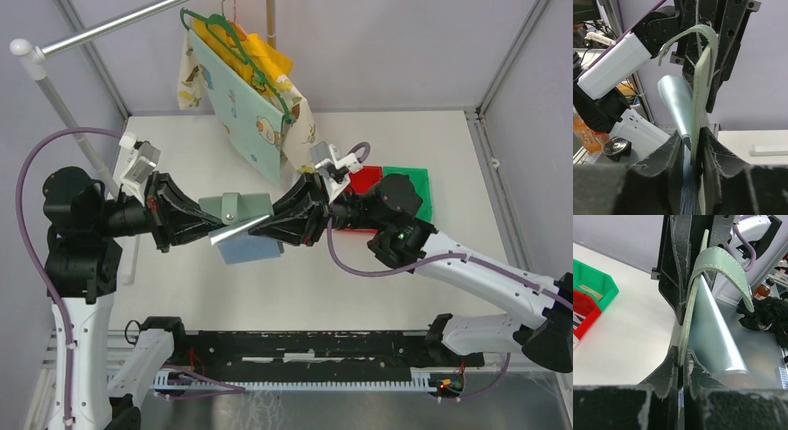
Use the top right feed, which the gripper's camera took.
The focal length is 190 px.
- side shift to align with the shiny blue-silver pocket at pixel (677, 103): 0.4 in left
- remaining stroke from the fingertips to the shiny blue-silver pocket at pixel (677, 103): 0.6 in
